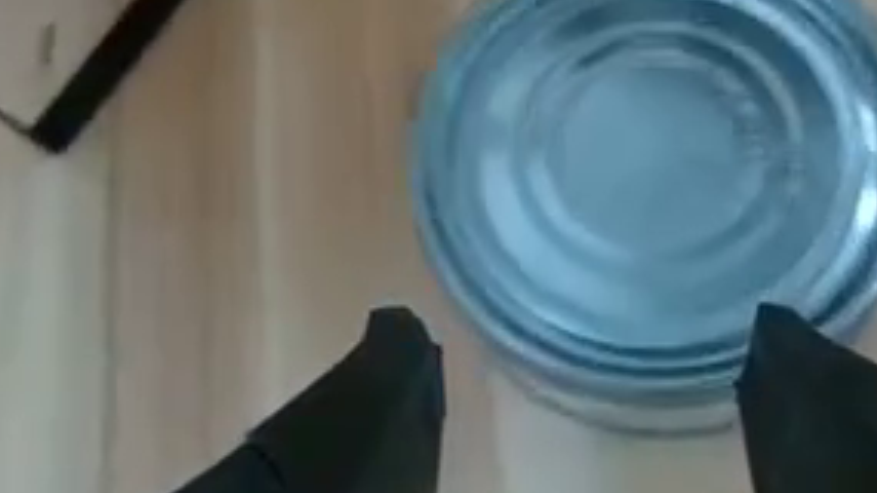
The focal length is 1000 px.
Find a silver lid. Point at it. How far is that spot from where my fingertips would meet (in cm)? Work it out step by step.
Where the fingertips would meet: at (588, 367), depth ~ 11.0 cm
Silver lid: at (669, 164), depth ~ 16.2 cm
Forward = object depth - fingertip depth = 16.2 - 11.0 = 5.2 cm
Right of the fingertips ~ 1.8 cm
Down from the fingertips ~ -2.4 cm
Straight-line distance = sqrt(forward**2 + right**2 + down**2) = sqrt(5.2**2 + 1.8**2 + (-2.4)**2) = 6.0 cm
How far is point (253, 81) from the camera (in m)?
0.216
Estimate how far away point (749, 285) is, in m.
0.152
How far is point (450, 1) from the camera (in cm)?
21.6
